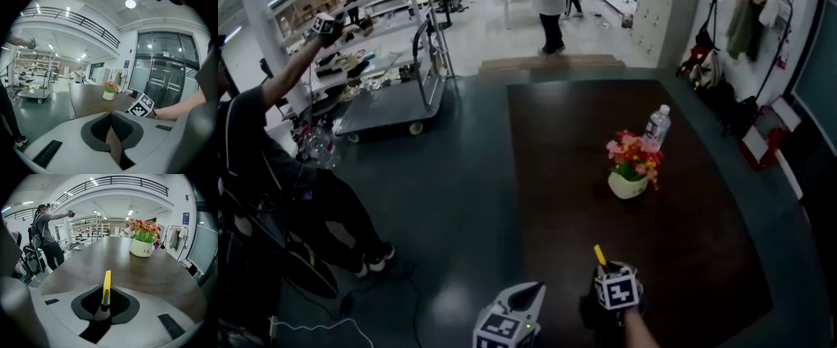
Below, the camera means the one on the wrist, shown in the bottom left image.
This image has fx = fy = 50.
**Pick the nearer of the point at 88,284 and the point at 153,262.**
Of the point at 88,284 and the point at 153,262, the shallower in depth is the point at 88,284.

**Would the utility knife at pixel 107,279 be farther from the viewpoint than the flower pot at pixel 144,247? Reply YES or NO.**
NO

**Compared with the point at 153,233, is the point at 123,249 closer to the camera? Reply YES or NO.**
NO

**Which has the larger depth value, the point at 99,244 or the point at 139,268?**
Depth comparison of the point at 99,244 and the point at 139,268: the farther is the point at 99,244.

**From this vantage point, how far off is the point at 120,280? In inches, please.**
The depth at the point at 120,280 is 5.3 in.

